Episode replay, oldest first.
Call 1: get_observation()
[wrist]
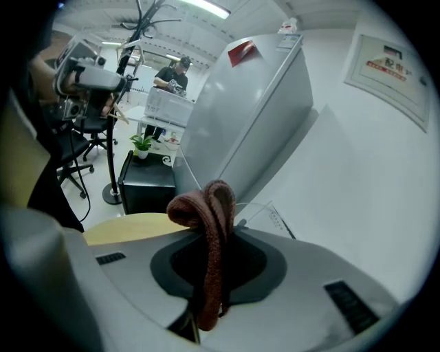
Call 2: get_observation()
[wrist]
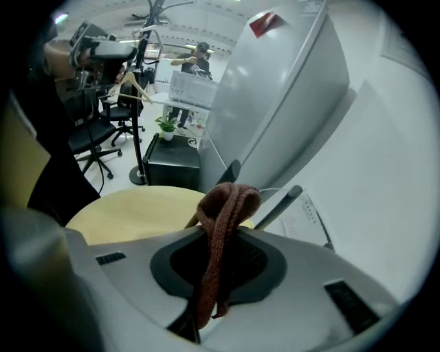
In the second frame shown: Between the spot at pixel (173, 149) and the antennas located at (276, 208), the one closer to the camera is the antennas located at (276, 208).
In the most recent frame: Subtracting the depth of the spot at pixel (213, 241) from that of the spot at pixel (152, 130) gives one hundred fifty-four centimetres.
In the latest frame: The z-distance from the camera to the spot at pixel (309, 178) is forty centimetres.
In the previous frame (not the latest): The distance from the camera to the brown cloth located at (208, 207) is nine centimetres.
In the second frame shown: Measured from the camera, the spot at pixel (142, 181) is ninety-three centimetres away.
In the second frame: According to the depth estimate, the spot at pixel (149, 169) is sixty centimetres from the camera.
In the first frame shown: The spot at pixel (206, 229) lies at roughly eight centimetres from the camera.
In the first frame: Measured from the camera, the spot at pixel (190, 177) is sixty-two centimetres away.
